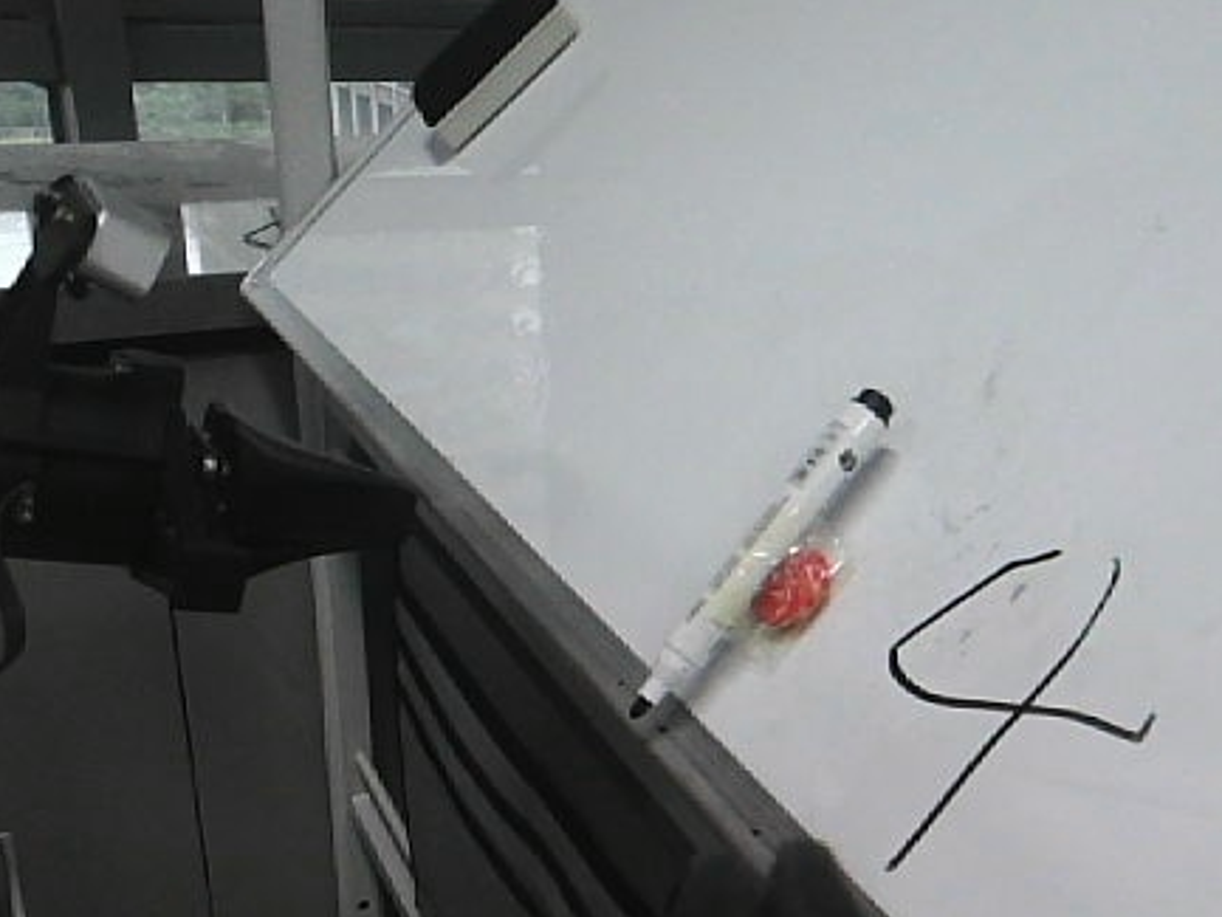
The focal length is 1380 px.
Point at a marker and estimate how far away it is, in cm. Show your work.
Position in the image: (850, 438)
Edge pixels: (640, 716), (885, 395)
Size in pixels = √((885 - 640)² + (716 - 395)²) = 404 px
Physical size ≈ 13.2 cm
Depth = focal length · physical size / size in pixels = 1380 · 13.2 / 404 = 45.1 cm
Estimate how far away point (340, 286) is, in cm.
83.2
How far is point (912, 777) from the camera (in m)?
0.379
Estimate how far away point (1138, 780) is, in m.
0.338
